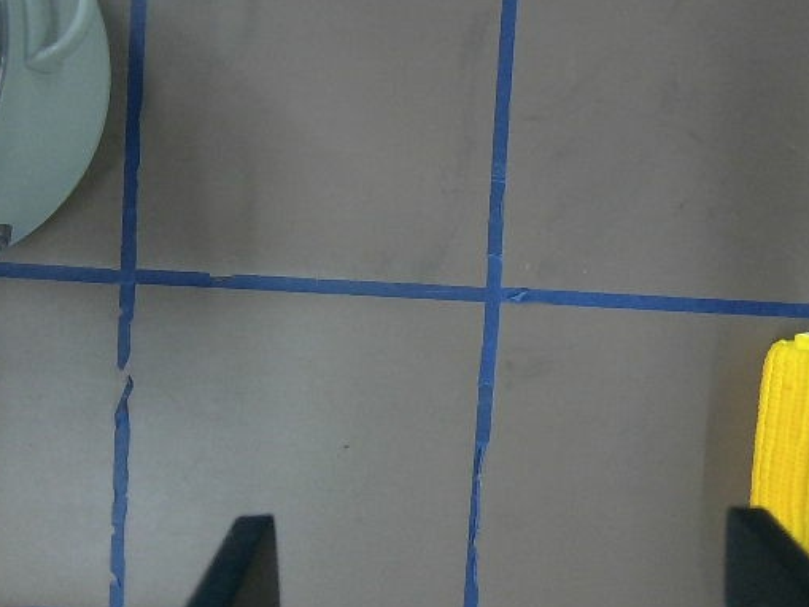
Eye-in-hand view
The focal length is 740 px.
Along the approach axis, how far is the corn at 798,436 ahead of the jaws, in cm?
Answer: 30.2 cm
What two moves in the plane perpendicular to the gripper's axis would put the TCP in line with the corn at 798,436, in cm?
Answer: 21.1 cm to the right, 8.4 cm down
